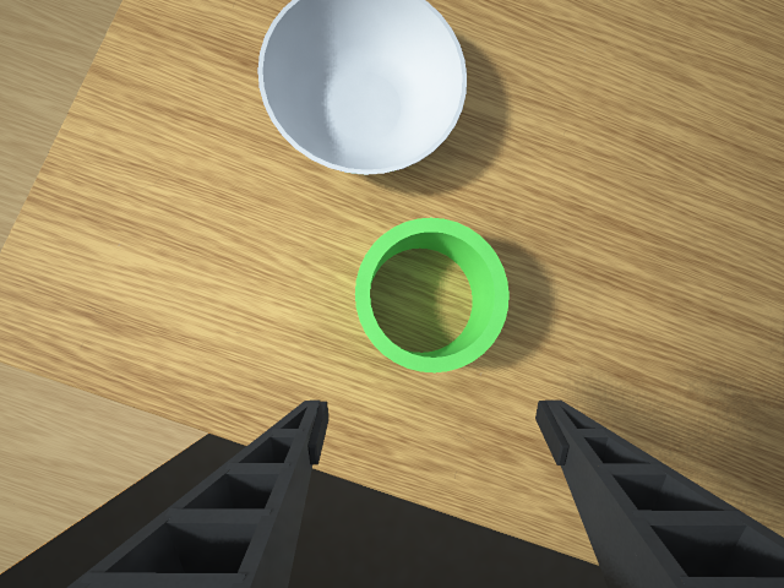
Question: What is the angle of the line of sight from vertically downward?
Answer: roughly 7°

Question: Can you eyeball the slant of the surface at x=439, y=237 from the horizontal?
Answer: roughly 88°

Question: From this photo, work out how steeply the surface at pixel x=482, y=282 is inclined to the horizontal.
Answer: roughly 90°

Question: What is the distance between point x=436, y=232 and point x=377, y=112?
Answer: roughly 11.6cm

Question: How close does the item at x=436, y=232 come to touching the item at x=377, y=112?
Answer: roughly 3.6cm

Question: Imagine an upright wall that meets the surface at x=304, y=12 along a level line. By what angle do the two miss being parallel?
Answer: roughly 23°

